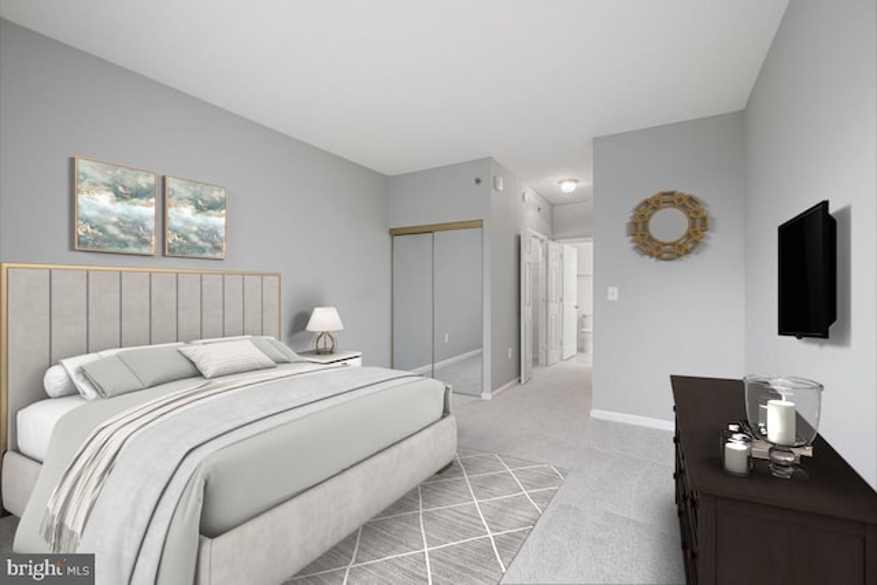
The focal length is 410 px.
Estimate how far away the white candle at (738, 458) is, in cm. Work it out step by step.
Opposite edges: (736, 441), (736, 475)
Physical size ≈ 9.3 cm
Apparent size = 475 - 441 = 34 px
Depth = focal length · physical size / apparent size = 410 · 9.3 / 34 = 112.1 cm
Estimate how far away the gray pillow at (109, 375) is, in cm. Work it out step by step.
Opposite edges: (80, 366), (144, 387)
Physical size ≈ 37.0 cm
Apparent size = √((144 - 80)² + (387 - 366)²) = 67 px
Depth = focal length · physical size / apparent size = 410 · 37.0 / 67 = 226.4 cm
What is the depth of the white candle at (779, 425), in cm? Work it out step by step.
Opposite edges: (781, 399), (781, 445)
Physical size ≈ 12.8 cm
Apparent size = 445 - 399 = 46 px
Depth = focal length · physical size / apparent size = 410 · 12.8 / 46 = 114.1 cm
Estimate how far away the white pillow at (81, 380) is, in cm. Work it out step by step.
Opposite edges: (87, 353), (87, 400)
Physical size ≈ 25.8 cm
Apparent size = 400 - 353 = 47 px
Depth = focal length · physical size / apparent size = 410 · 25.8 / 47 = 225.1 cm
